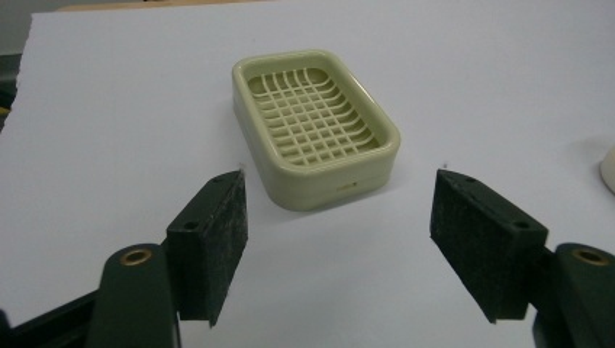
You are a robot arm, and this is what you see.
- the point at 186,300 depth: 0.07 m
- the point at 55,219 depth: 0.17 m
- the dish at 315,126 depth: 0.21 m
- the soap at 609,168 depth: 0.22 m
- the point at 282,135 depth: 0.21 m
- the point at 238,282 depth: 0.16 m
